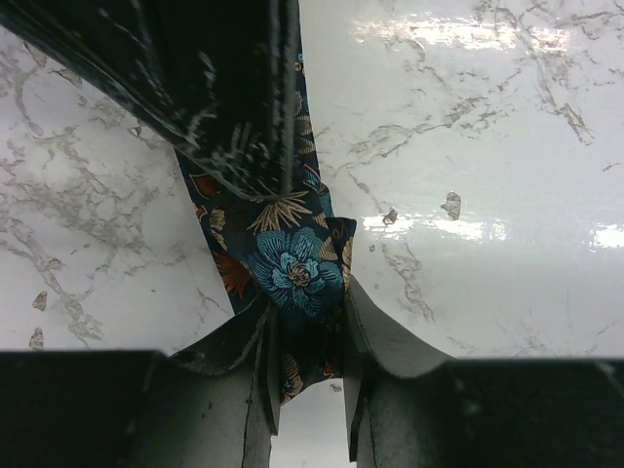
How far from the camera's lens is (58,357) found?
34 millimetres

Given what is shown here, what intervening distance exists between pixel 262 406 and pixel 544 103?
5.61 inches

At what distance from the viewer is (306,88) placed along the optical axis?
13.9 centimetres

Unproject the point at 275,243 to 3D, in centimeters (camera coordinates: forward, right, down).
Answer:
(10.9, -1.2, 0.2)

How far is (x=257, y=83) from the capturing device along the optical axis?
72 mm

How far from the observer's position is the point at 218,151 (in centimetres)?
8.3

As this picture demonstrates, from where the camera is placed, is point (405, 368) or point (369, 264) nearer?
point (405, 368)

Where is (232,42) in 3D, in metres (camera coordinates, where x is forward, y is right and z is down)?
(0.067, -0.015, -0.034)

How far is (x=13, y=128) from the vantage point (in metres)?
0.141

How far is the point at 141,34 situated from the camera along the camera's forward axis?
0.213 feet

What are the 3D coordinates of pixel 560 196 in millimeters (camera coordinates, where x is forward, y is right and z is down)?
(150, 96, -16)

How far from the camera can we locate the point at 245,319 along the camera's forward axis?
3.82 inches

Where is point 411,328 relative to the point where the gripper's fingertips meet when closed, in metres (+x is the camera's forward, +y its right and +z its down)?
(0.015, 0.042, 0.021)

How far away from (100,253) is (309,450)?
5.07 inches

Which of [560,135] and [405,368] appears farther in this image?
[560,135]

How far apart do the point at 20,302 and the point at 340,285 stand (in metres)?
0.139

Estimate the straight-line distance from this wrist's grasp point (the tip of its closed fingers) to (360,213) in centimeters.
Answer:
3.3

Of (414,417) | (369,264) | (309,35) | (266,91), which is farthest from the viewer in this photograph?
(369,264)

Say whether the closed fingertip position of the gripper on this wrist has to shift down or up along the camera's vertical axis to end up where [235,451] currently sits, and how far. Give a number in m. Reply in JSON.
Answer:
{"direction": "down", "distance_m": 0.019}

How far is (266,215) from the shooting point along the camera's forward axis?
11.3 centimetres

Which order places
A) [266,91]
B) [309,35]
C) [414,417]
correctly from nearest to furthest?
1. [414,417]
2. [266,91]
3. [309,35]

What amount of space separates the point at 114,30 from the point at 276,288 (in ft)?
0.233

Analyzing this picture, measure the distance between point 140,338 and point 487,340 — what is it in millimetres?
150

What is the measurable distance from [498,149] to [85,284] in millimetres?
174

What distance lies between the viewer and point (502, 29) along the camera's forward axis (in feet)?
0.443

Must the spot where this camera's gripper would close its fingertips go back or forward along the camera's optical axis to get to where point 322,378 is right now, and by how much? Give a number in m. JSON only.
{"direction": "back", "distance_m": 0.022}

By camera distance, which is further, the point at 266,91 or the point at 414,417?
the point at 266,91
